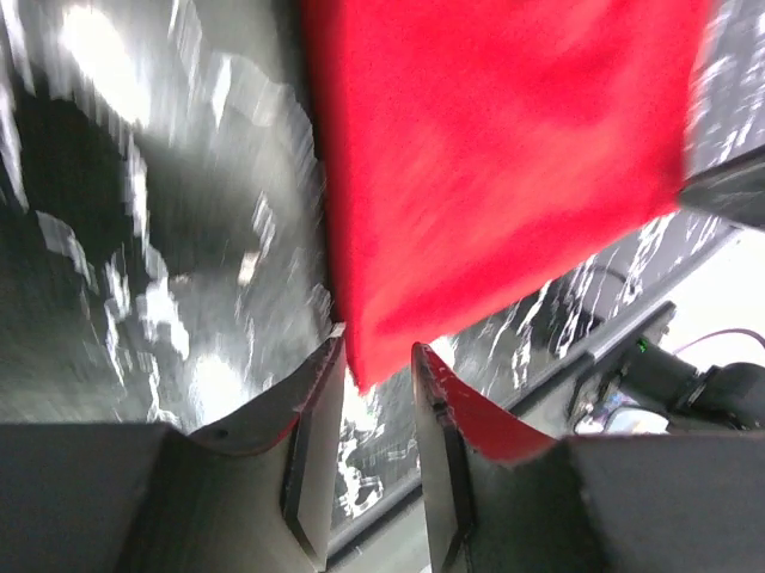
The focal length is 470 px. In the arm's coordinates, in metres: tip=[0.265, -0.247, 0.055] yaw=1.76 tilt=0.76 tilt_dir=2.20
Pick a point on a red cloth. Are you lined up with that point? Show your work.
Red cloth: pixel (503, 134)
Where the gripper would land, going straight down: (296, 286)
Error right in the picture ~ 0.091 m
Error up in the picture ~ 0.049 m
Picture right, in the arm's axes = (cos(yaw), sin(yaw)) = (cos(1.76), sin(1.76)) = (-0.188, 0.982)
Picture up, in the arm's axes = (-sin(yaw), cos(yaw)) = (-0.982, -0.188)
Move = error right * picture right + error up * picture up = 0.091 * (-0.188, 0.982) + 0.049 * (-0.982, -0.188) = (-0.065, 0.080) m
Target = tip + move = (0.265, -0.247) + (-0.065, 0.080) = (0.200, -0.167) m
Distance to move = sqrt((-0.065)**2 + 0.080**2) = 0.103 m
Lined up (within 0.02 m)? 0.103 >= 0.02, so no
